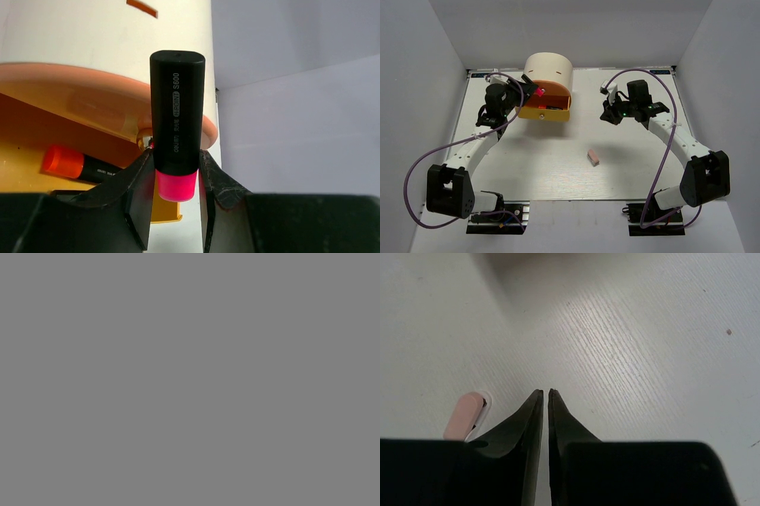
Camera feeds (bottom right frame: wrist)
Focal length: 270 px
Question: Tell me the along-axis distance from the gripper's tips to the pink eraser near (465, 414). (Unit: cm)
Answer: Roughly 5.4 cm ahead of the tips.

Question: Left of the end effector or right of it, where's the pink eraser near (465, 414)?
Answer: Pretty sure it's left.

